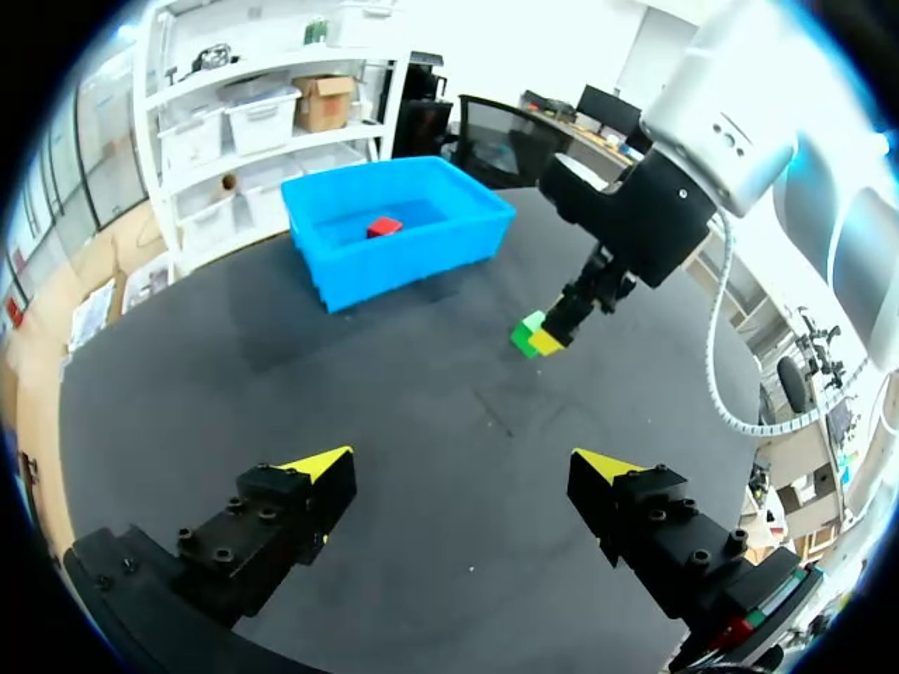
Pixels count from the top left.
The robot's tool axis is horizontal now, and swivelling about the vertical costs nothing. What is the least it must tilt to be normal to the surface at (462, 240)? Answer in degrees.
2
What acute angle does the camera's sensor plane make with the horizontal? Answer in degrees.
38
